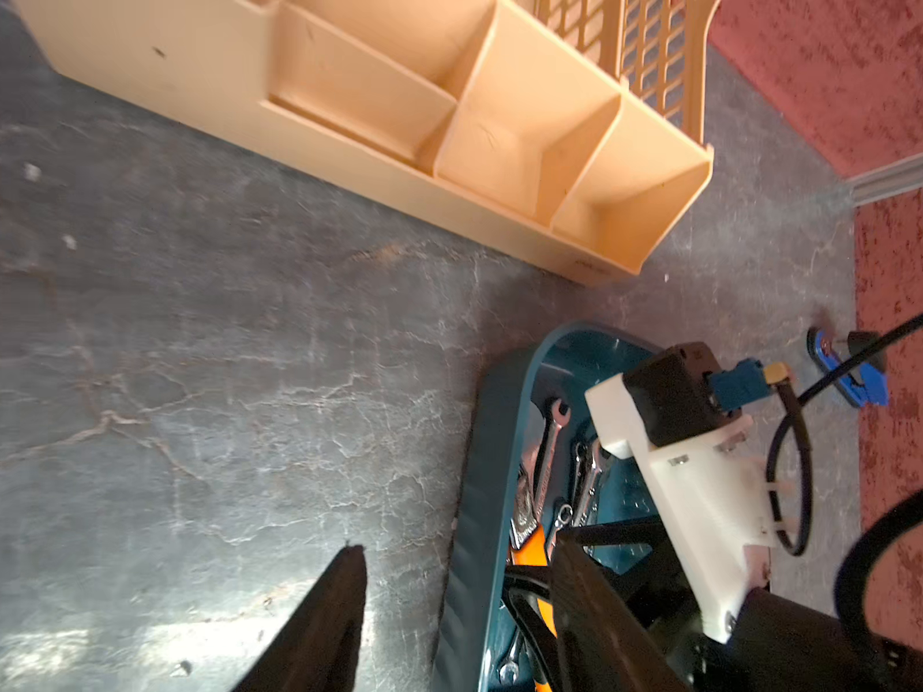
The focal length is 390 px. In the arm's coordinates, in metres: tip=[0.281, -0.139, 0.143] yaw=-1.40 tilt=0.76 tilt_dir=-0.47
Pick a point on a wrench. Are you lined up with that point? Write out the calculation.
Wrench: at (561, 416)
Spot straight below the gripper: (337, 469)
Gap right in the picture ≈ 0.156 m
Gap up in the picture ≈ 0.023 m
Picture right, in the arm's axes = (cos(yaw), sin(yaw)) = (cos(-1.40), sin(-1.40)) = (0.170, -0.985)
Picture up, in the arm's axes = (-sin(yaw), cos(yaw)) = (0.985, 0.170)
Move = gap right × picture right + gap up × picture up = 0.156 × (0.170, -0.985) + 0.023 × (0.985, 0.170) = (0.049, -0.150) m
Target = tip + move = (0.281, -0.139) + (0.049, -0.150) = (0.330, -0.289) m
Length of the move = √(0.049² + (-0.150)²) = 0.158 m
Lined up (within 0.02 m)? 0.158 ≥ 0.02, so no
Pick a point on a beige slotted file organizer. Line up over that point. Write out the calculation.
Beige slotted file organizer: at (434, 104)
Spot straight below the gripper: (337, 469)
Gap right in the picture ≈ 0.026 m
Gap up in the picture ≈ 0.168 m
Picture right, in the arm's axes = (cos(yaw), sin(yaw)) = (cos(-1.40), sin(-1.40)) = (0.170, -0.985)
Picture up, in the arm's axes = (-sin(yaw), cos(yaw)) = (0.985, 0.170)
Move = gap right × picture right + gap up × picture up = 0.026 × (0.170, -0.985) + 0.168 × (0.985, 0.170) = (0.170, 0.003) m
Target = tip + move = (0.281, -0.139) + (0.170, 0.003) = (0.451, -0.136) m
Length of the move = √(0.170² + 0.003²) = 0.170 m
Lined up to begin with (within 0.02 m)? 0.170 ≥ 0.02, so no
